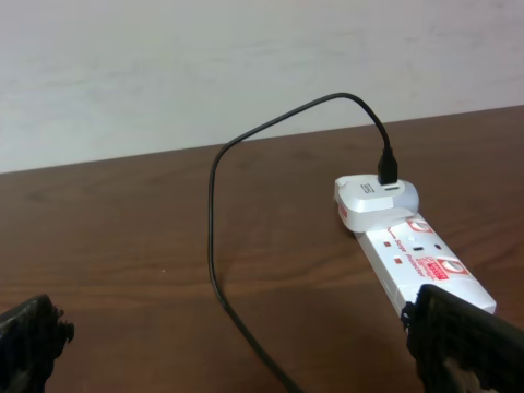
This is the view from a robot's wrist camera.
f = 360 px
Which direction in the camera image, right or left, would you advise sending the gripper so it ends up farther from the socket seen at (426, 257)?
[A] right [B] left
Answer: [B] left
From the camera's view, a person staring at the charger seen at (213, 230) hears 'look at the socket seen at (426, 257)'. Which way do they turn, right or left?
[A] left [B] right
Answer: [B] right
